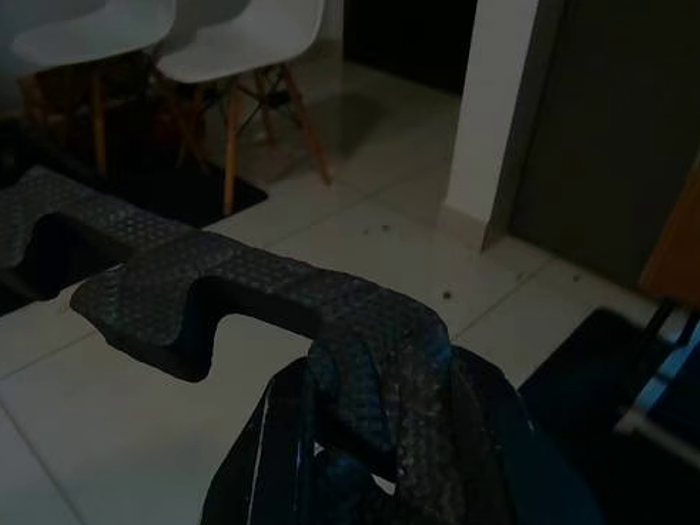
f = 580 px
(1) what is distance of point (501, 460) to the camera
Report lengths in inches. Return JSON.
Solution: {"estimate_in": 3}
(2) Depth order question: does point (261, 291) come after point (280, 470) going away from the camera? Return JSON.
Solution: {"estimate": true}
(3) How do point (254, 507) and point (274, 260) compare, which is closer to the camera? Return JSON.
Solution: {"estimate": "point (254, 507)"}
